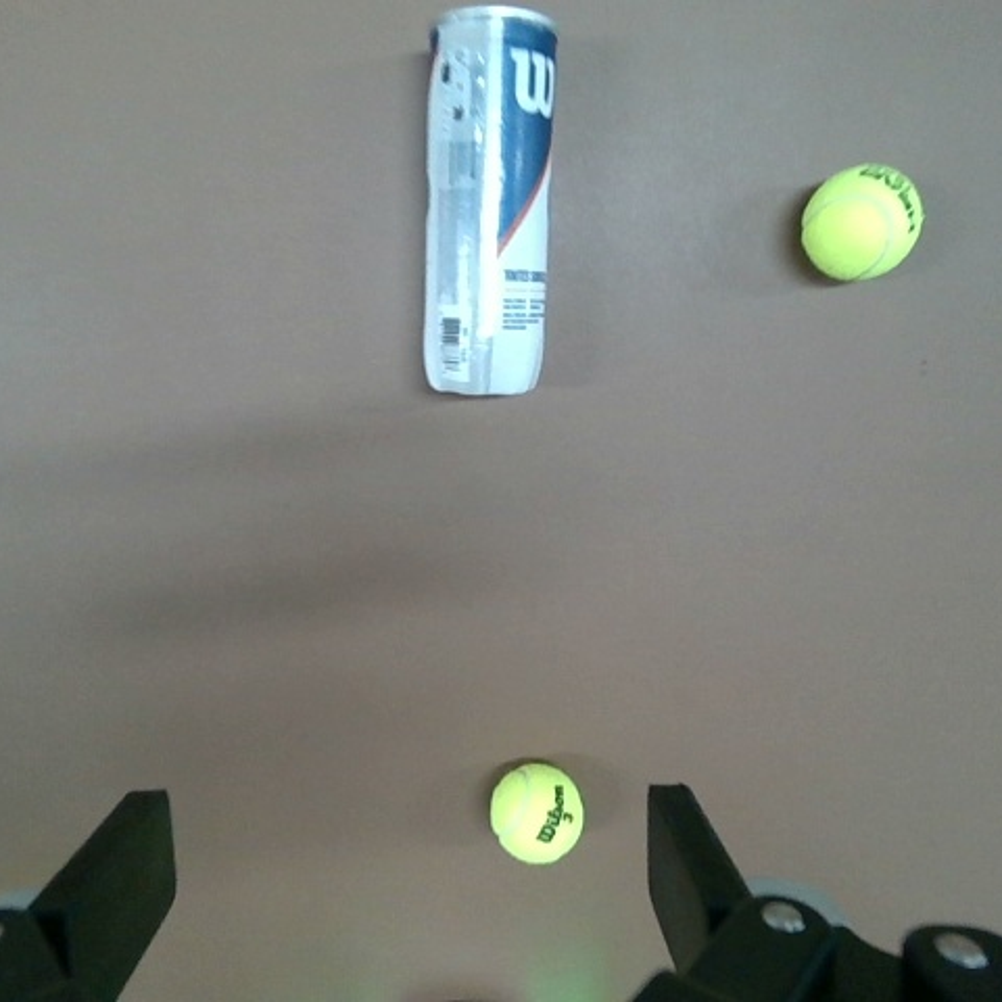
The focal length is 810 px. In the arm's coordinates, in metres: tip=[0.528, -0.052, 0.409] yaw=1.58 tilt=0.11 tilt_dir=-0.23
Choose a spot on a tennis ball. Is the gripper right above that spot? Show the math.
Tennis ball: at (537, 810)
Going straight down, the gripper lands at: (458, 458)
Gap right in the image ≈ 0.056 m
Gap up in the image ≈ -0.249 m
Image right, in the arm's axes = (cos(yaw), sin(yaw)) = (cos(1.58), sin(1.58)) = (-0.009, 1.000)
Image up, in the arm's axes = (-sin(yaw), cos(yaw)) = (-1.000, -0.009)
Move = gap right * image right + gap up * image up = 0.056 * (-0.009, 1.000) + (-0.249) * (-1.000, -0.009) = (0.248, 0.058) m
Target = tip + move = (0.528, -0.052) + (0.248, 0.058) = (0.776, 0.006) m
Length of the move = sqrt(0.248^2 + 0.058^2) = 0.255 m
Lined up (within 0.02 m)? 0.255 >= 0.02, so no
